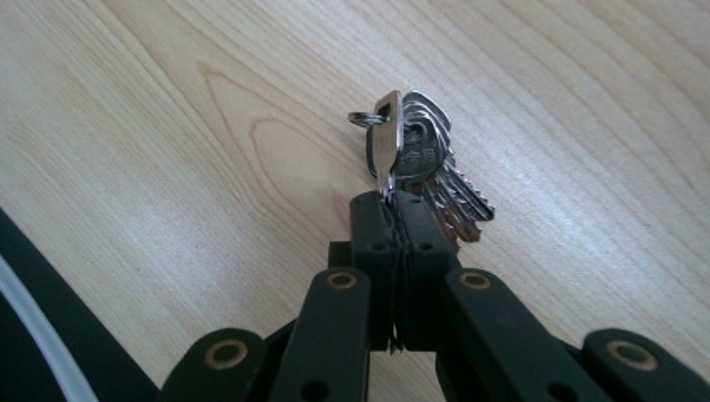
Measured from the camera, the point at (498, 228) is 12.8 cm away.
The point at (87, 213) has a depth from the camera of 14.5 cm.
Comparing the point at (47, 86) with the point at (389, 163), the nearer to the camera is the point at (389, 163).
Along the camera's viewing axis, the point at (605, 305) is 12.4 cm out.
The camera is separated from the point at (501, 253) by 12.8 cm.
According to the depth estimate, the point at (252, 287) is 13.7 cm from the camera.
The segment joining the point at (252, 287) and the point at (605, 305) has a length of 12.5 cm.
